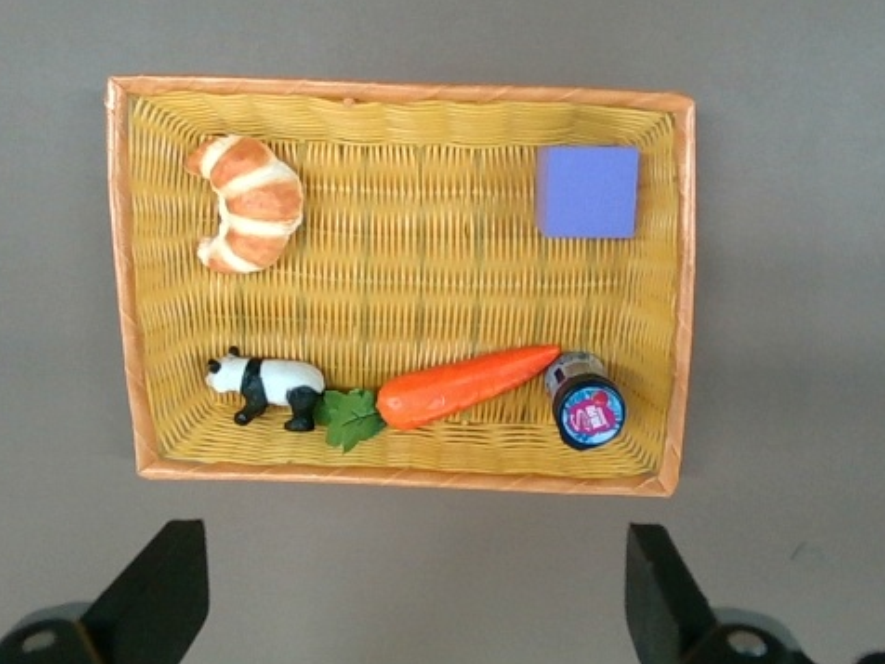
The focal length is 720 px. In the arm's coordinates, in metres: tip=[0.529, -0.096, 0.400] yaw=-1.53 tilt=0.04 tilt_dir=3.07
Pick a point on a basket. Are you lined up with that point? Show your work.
Basket: pixel (415, 266)
Going straight down, the gripper lands at: (451, 307)
Gap right in the image ≈ -0.027 m
Gap up in the image ≈ 0.032 m
Image right, in the arm's axes = (cos(yaw), sin(yaw)) = (cos(-1.53), sin(-1.53)) = (0.041, -0.999)
Image up, in the arm's axes = (-sin(yaw), cos(yaw)) = (0.999, 0.041)
Move = gap right * image right + gap up * image up = -0.027 * (0.041, -0.999) + 0.032 * (0.999, 0.041) = (0.031, 0.028) m
Target = tip + move = (0.529, -0.096) + (0.031, 0.028) = (0.560, -0.068) m
Length of the move = sqrt(0.031^2 + 0.028^2) = 0.042 m
Lined up (within 0.02 m)? 0.042 >= 0.02, so no
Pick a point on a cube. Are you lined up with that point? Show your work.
Cube: pixel (586, 198)
Going straight down, the gripper lands at: (451, 307)
Gap right in the image ≈ 0.093 m
Gap up in the image ≈ 0.082 m
Image right, in the arm's axes = (cos(yaw), sin(yaw)) = (cos(-1.53), sin(-1.53)) = (0.041, -0.999)
Image up, in the arm's axes = (-sin(yaw), cos(yaw)) = (0.999, 0.041)
Move = gap right * image right + gap up * image up = 0.093 * (0.041, -0.999) + 0.082 * (0.999, 0.041) = (0.086, -0.090) m
Target = tip + move = (0.529, -0.096) + (0.086, -0.090) = (0.615, -0.186) m
Length of the move = sqrt(0.086^2 + (-0.090)^2) = 0.124 m
Lined up (within 0.02 m)? 0.124 >= 0.02, so no
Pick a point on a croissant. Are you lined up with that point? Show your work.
Croissant: pixel (259, 188)
Going straight down, the gripper lands at: (451, 307)
Gap right in the image ≈ -0.129 m
Gap up in the image ≈ 0.092 m
Image right, in the arm's axes = (cos(yaw), sin(yaw)) = (cos(-1.53), sin(-1.53)) = (0.041, -0.999)
Image up, in the arm's axes = (-sin(yaw), cos(yaw)) = (0.999, 0.041)
Move = gap right * image right + gap up * image up = -0.129 * (0.041, -0.999) + 0.092 * (0.999, 0.041) = (0.087, 0.133) m
Target = tip + move = (0.529, -0.096) + (0.087, 0.133) = (0.616, 0.037) m
Length of the move = sqrt(0.087^2 + 0.133^2) = 0.159 m
Lined up (within 0.02 m)? 0.159 >= 0.02, so no
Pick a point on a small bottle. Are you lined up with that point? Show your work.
Small bottle: pixel (586, 398)
Going straight down, the gripper lands at: (451, 307)
Gap right in the image ≈ 0.091 m
Gap up in the image ≈ -0.051 m
Image right, in the arm's axes = (cos(yaw), sin(yaw)) = (cos(-1.53), sin(-1.53)) = (0.041, -0.999)
Image up, in the arm's axes = (-sin(yaw), cos(yaw)) = (0.999, 0.041)
Move = gap right * image right + gap up * image up = 0.091 * (0.041, -0.999) + (-0.051) * (0.999, 0.041) = (-0.047, -0.093) m
Target = tip + move = (0.529, -0.096) + (-0.047, -0.093) = (0.482, -0.189) m
Length of the move = sqrt((-0.047)^2 + (-0.093)^2) = 0.104 m
Lined up (within 0.02 m)? 0.104 >= 0.02, so no
